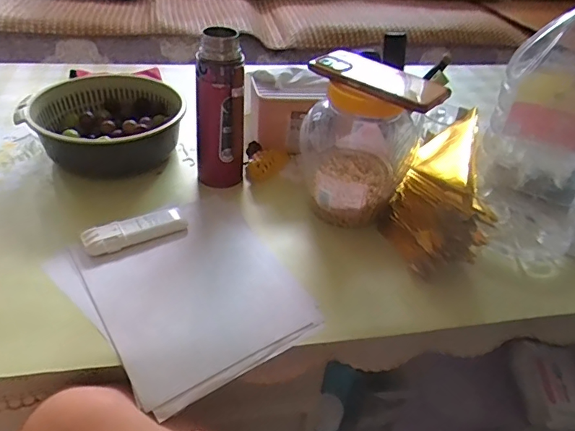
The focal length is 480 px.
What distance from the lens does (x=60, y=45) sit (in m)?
1.391

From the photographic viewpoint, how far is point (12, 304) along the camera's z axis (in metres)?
0.506

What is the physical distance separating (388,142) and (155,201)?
34.1 cm

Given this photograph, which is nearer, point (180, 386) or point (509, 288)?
point (180, 386)

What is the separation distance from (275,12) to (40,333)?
149.9cm

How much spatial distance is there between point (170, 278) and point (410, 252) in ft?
0.970

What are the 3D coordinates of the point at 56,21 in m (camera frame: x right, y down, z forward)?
(-0.667, -0.560, 1.380)

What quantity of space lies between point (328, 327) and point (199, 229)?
0.709ft

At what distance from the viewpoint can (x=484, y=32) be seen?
1.846m

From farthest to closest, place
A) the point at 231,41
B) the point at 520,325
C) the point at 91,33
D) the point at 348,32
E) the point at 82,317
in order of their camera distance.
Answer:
the point at 348,32
the point at 91,33
the point at 231,41
the point at 520,325
the point at 82,317

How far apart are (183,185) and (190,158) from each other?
6.8cm

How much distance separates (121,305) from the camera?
51.0cm

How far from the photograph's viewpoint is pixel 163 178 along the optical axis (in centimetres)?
72.4

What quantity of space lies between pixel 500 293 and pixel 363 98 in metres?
0.295

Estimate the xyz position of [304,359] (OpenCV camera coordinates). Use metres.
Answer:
(0.018, 0.155, 0.514)

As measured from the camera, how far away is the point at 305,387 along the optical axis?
652 mm

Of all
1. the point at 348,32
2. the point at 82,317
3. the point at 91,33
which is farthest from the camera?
the point at 348,32

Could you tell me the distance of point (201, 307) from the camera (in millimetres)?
516

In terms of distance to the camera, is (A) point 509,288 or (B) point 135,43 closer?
(A) point 509,288

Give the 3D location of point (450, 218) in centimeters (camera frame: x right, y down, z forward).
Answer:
(19.2, 0.3, 56.4)

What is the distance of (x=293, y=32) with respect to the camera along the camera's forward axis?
5.151ft

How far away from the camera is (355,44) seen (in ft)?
4.985

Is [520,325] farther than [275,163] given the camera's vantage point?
No
